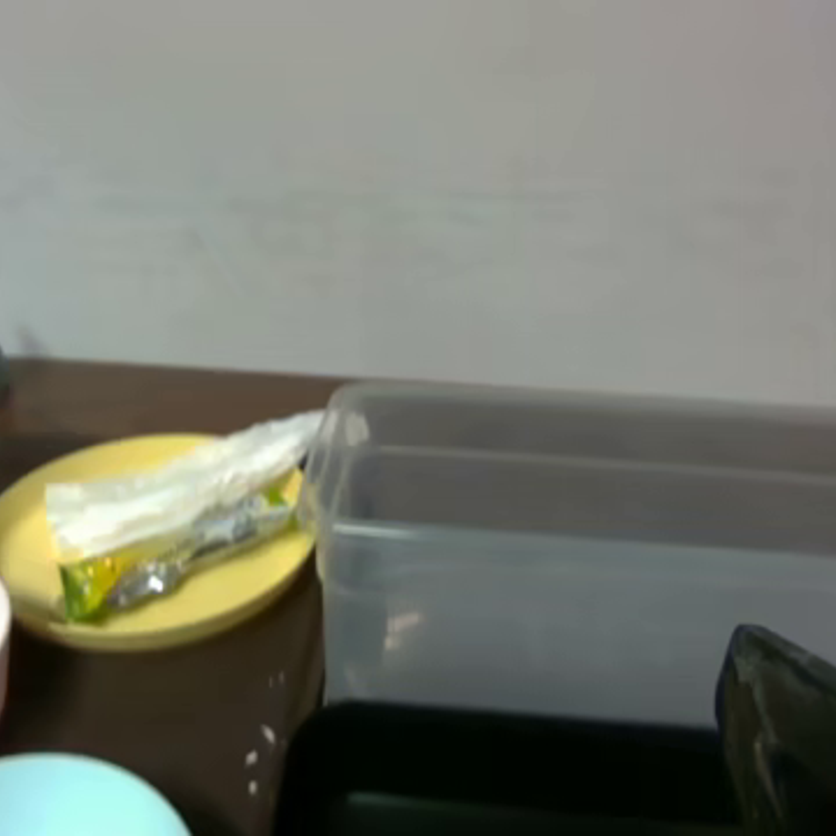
which way from the light blue bowl at pixel [31, 793] are the jaws in the image, right or left? right
To bring the glossy yellow plate at pixel [228, 593] into line with the stationary gripper, toward which side of the picture should it be moved? right
To get the glossy yellow plate at pixel [228, 593] to the light blue bowl at pixel [31, 793], which way does it have to go in the frame: down or up? down
Does the glossy yellow plate at pixel [228, 593] have to move farther from or closer to the camera to get to the light blue bowl at pixel [31, 793]? closer
